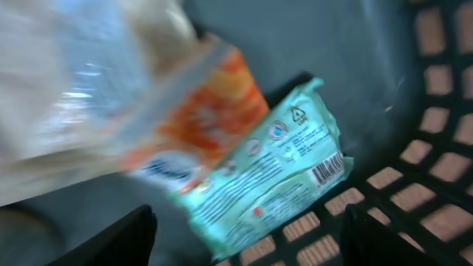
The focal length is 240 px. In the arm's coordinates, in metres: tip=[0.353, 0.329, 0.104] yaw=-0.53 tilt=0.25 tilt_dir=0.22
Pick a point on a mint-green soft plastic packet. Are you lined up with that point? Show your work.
Mint-green soft plastic packet: pixel (273, 177)
Going straight down, the gripper lands at: (221, 169)
Error right in the image ≈ 0.031 m
Error up in the image ≈ -0.008 m
Image right, in the arm's axes = (cos(yaw), sin(yaw)) = (cos(-0.53), sin(-0.53)) = (0.863, -0.506)
Image up, in the arm's axes = (-sin(yaw), cos(yaw)) = (0.506, 0.863)
Move = error right × image right + error up × image up = 0.031 × (0.863, -0.506) + (-0.008) × (0.506, 0.863) = (0.023, -0.023) m
Target = tip + move = (0.353, 0.329) + (0.023, -0.023) = (0.376, 0.306) m
Length of the move = √(0.023² + (-0.023)²) = 0.033 m
Lined up (within 0.02 m)? 0.033 ≥ 0.02, so no
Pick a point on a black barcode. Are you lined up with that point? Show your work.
Black barcode: pixel (327, 170)
Going straight down, the gripper lands at: (221, 169)
Error right in the image ≈ 0.071 m
Error up in the image ≈ -0.008 m
Image right, in the arm's axes = (cos(yaw), sin(yaw)) = (cos(-0.53), sin(-0.53)) = (0.863, -0.506)
Image up, in the arm's axes = (-sin(yaw), cos(yaw)) = (0.506, 0.863)
Move = error right × image right + error up × image up = 0.071 × (0.863, -0.506) + (-0.008) × (0.506, 0.863) = (0.057, -0.043) m
Target = tip + move = (0.353, 0.329) + (0.057, -0.043) = (0.410, 0.286) m
Length of the move = √(0.057² + (-0.043)²) = 0.071 m
Lined up (within 0.02 m)? 0.071 ≥ 0.02, so no
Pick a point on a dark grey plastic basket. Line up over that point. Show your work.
Dark grey plastic basket: pixel (436, 148)
Going straight down, the gripper lands at: (221, 169)
Error right in the image ≈ 0.139 m
Error up in the image ≈ 0.008 m
Image right, in the arm's axes = (cos(yaw), sin(yaw)) = (cos(-0.53), sin(-0.53)) = (0.863, -0.506)
Image up, in the arm's axes = (-sin(yaw), cos(yaw)) = (0.506, 0.863)
Move = error right × image right + error up × image up = 0.139 × (0.863, -0.506) + 0.008 × (0.506, 0.863) = (0.124, -0.063) m
Target = tip + move = (0.353, 0.329) + (0.124, -0.063) = (0.477, 0.266) m
Length of the move = √(0.124² + (-0.063)²) = 0.139 m
Lined up already (within 0.02 m)? 0.139 ≥ 0.02, so no
